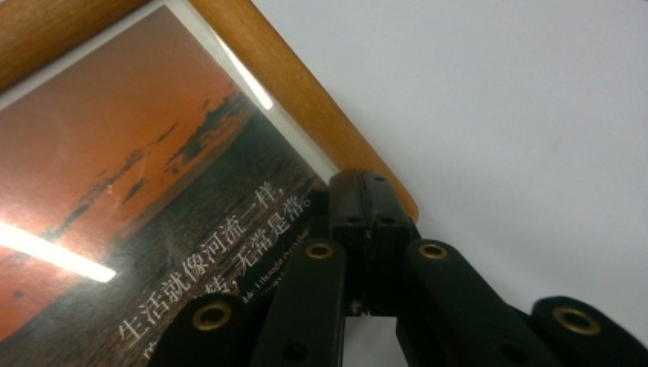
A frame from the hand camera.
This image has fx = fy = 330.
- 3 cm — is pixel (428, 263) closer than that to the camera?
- Nope
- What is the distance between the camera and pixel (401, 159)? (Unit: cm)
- Estimated at 15.0 cm.
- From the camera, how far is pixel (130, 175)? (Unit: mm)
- I'd estimate 93 mm.
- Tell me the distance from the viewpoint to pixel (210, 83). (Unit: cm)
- About 10.0 cm.
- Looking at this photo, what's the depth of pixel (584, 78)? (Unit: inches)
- 6.6 in from the camera.
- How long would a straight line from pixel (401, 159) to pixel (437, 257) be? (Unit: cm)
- Roughly 8.5 cm.
